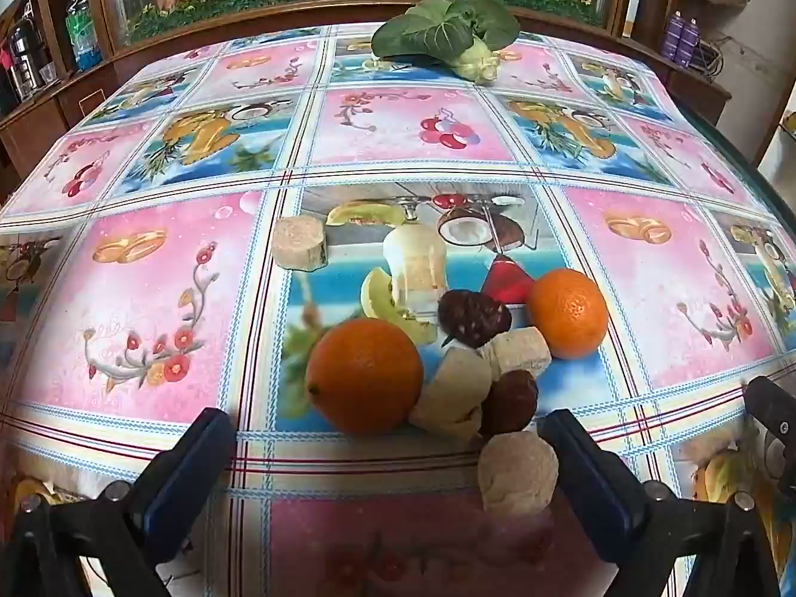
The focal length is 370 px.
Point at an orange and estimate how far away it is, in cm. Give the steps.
Pixel: (363, 371)
Endpoints: (305, 375), (423, 375)
Apparent size = 423 − 305 = 118 px
Actual size ≈ 3.1 cm
Distance = focal length × actual size / apparent size = 370 × 3.1 / 118 = 9.7 cm
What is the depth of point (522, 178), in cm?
19.1
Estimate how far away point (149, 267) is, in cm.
15.2
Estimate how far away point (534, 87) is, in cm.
29.8
